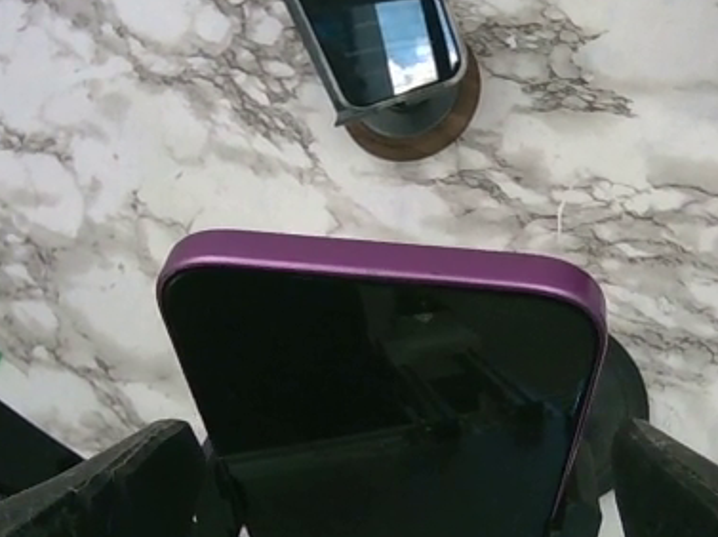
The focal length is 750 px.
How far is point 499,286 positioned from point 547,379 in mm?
21

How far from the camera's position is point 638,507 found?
0.410 feet

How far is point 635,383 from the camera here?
0.396 m

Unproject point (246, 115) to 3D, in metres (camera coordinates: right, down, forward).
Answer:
(-0.076, -0.104, 0.533)

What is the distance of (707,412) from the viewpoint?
1.289 feet

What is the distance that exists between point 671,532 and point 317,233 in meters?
0.400

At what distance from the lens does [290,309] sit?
0.421 ft

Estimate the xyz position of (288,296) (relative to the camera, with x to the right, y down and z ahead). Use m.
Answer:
(-0.012, 0.005, 0.127)

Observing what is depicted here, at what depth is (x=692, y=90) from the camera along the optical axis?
436 millimetres

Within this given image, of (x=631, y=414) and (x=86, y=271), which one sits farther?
(x=86, y=271)

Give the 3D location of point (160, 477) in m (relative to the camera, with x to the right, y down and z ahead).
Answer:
(-0.034, 0.036, 0.129)

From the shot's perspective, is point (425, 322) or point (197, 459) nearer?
point (425, 322)

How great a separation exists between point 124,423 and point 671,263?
0.367m

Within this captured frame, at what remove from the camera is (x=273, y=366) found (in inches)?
5.27

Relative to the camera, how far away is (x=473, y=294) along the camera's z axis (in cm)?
12.1

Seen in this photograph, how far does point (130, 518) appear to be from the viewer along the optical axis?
11.6cm

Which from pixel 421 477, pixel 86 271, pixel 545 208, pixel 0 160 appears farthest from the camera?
pixel 0 160

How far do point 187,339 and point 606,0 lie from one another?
0.419 meters

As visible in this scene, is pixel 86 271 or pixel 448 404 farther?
pixel 86 271

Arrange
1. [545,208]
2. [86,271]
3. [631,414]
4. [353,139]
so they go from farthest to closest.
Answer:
[86,271] > [353,139] > [545,208] > [631,414]

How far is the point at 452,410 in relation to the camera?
0.439 feet

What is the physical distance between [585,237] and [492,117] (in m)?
0.098

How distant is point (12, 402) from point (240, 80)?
27.9 centimetres
